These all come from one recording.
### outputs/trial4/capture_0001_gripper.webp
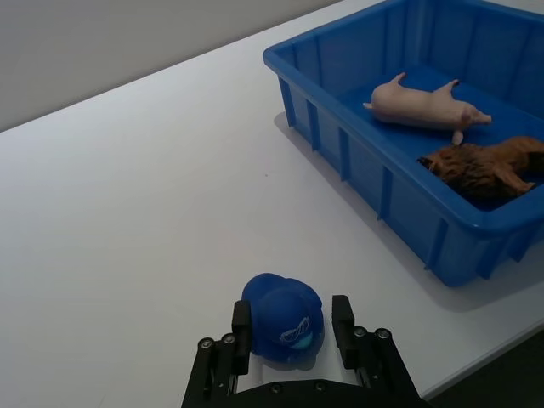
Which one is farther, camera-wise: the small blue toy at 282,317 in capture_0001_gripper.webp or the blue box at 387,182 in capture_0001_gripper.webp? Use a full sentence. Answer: Ranking the small blue toy at 282,317 in capture_0001_gripper.webp and the blue box at 387,182 in capture_0001_gripper.webp by depth, the farther comes out as the blue box.
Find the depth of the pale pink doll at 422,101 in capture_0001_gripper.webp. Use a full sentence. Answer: Seen from the camera, the pale pink doll at 422,101 in capture_0001_gripper.webp lies at a depth of 0.262 m.
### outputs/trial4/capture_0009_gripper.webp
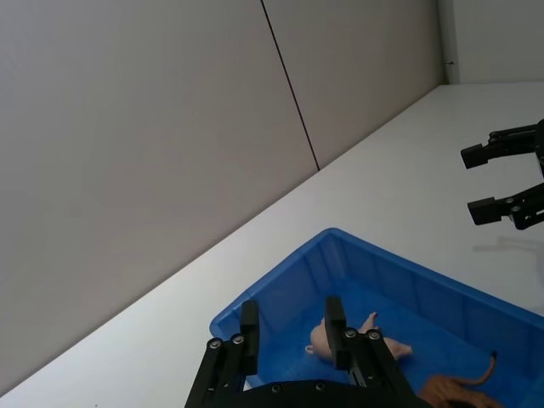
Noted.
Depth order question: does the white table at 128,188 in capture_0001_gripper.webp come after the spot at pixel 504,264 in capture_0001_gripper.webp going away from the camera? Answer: yes
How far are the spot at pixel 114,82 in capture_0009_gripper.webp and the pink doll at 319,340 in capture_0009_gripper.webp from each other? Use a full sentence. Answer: The vector from the spot at pixel 114,82 in capture_0009_gripper.webp to the pink doll at 319,340 in capture_0009_gripper.webp has a length of 0.412 m.
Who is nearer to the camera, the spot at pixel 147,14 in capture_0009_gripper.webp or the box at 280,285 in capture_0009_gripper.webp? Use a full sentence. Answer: Checking the spot at pixel 147,14 in capture_0009_gripper.webp against the box at 280,285 in capture_0009_gripper.webp, the one with less depth is the box at 280,285 in capture_0009_gripper.webp.
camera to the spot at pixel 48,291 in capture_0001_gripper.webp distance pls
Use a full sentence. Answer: From where the picture was taken, the spot at pixel 48,291 in capture_0001_gripper.webp is about 0.238 m away.
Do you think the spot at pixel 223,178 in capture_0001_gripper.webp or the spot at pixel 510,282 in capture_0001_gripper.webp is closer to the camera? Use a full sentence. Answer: Out of the spot at pixel 223,178 in capture_0001_gripper.webp and the spot at pixel 510,282 in capture_0001_gripper.webp, closest to the camera is the spot at pixel 510,282 in capture_0001_gripper.webp.
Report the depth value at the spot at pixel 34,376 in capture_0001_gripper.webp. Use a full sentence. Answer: The estimated depth of the spot at pixel 34,376 in capture_0001_gripper.webp from the camera is 0.197 m.
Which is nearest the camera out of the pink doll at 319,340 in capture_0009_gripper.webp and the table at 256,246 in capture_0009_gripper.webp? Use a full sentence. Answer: Looking at the pink doll at 319,340 in capture_0009_gripper.webp and the table at 256,246 in capture_0009_gripper.webp, the camera sits closer to the pink doll.
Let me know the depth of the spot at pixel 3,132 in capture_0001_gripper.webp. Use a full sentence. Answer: The image puts the spot at pixel 3,132 in capture_0001_gripper.webp at a depth of 0.426 m.
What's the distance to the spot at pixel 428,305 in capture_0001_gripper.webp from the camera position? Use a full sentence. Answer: The camera sees the spot at pixel 428,305 in capture_0001_gripper.webp at a depth of 0.190 m.
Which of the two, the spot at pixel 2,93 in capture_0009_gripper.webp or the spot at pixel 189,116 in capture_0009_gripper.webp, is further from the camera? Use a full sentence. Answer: Between the spot at pixel 2,93 in capture_0009_gripper.webp and the spot at pixel 189,116 in capture_0009_gripper.webp, the more distant from the lens is the spot at pixel 189,116 in capture_0009_gripper.webp.
